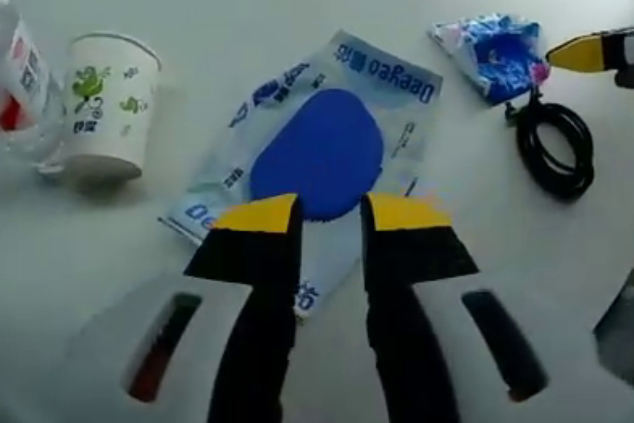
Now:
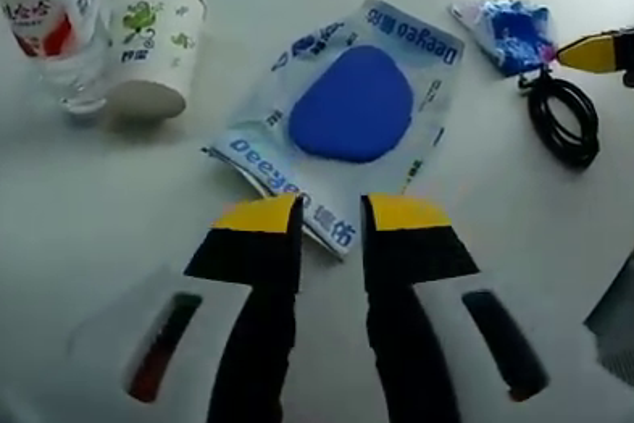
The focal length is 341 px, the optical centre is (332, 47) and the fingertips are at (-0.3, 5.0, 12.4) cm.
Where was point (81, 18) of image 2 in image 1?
[28, 94]
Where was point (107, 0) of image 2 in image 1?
[61, 60]
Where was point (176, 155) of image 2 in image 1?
[137, 219]
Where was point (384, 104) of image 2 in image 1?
[353, 152]
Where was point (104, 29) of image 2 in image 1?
[59, 93]
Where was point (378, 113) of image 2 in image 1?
[346, 163]
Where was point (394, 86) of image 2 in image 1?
[363, 132]
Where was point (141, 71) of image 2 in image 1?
[91, 144]
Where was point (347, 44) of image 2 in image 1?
[313, 87]
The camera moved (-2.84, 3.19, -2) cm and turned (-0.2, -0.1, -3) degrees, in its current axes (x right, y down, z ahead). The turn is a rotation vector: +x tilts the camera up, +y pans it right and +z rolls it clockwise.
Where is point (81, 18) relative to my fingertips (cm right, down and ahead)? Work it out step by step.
Match in image 1: (28, 94)
Lens distortion: too large to triangulate
Depth ≈ 14.5 cm
Right of the camera ≈ -13.4 cm
Down from the camera ≈ -1.5 cm
Offset = (right, down, depth) − fingertips = (-13.4, -1.5, 14.5) − (-0.3, 5.0, 12.4) = (-13.1, -6.5, 2.1) cm
Would the fingertips close on that exact spot? no
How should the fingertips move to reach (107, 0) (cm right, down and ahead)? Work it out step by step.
Match in image 1: (61, 60)
Lens distortion: too large to triangulate
Depth ≈ 26.1 cm
Right of the camera ≈ -20.7 cm
Down from the camera ≈ -4.2 cm
Offset = (right, down, depth) − fingertips = (-20.7, -4.2, 26.1) − (-0.3, 5.0, 12.4) = (-20.4, -9.2, 13.7) cm
Would the fingertips close on that exact spot? no
